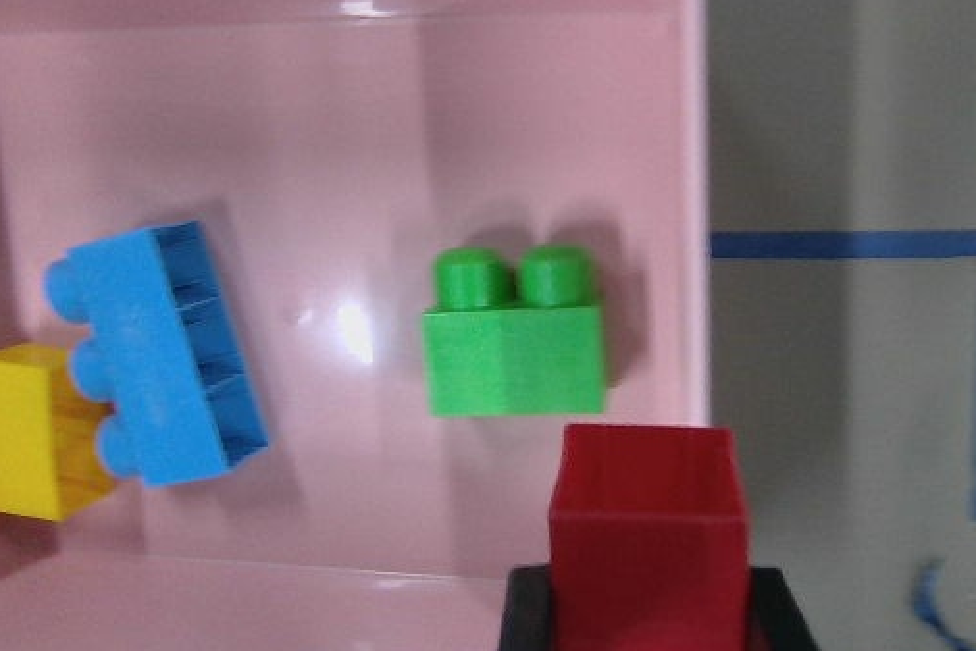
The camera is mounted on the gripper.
1. Which side of the green block at (513, 343) is the inner side, facing the yellow block at (33, 465), in the image, right or left?
left
2. If my eyes are on the yellow block at (33, 465) and I'm where the camera is, should I glance right or left to spot the green block at (513, 343)?
right
3. If objects were handed over in order from the top of the image to the bottom, which of the yellow block at (33, 465) or the green block at (513, 343) would be handed over last?
the yellow block
